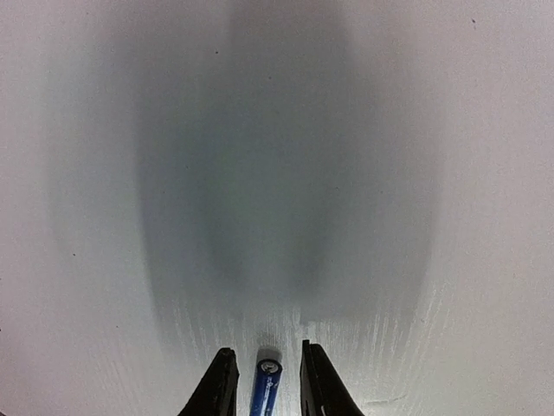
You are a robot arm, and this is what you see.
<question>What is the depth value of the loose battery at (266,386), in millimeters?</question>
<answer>107</answer>
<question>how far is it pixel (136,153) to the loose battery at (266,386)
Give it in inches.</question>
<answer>4.1</answer>
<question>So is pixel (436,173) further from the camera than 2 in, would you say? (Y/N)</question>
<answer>Y</answer>
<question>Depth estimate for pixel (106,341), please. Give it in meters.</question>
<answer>0.120</answer>
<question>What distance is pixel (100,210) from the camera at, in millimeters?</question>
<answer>105</answer>
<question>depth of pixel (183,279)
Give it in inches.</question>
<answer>4.2</answer>
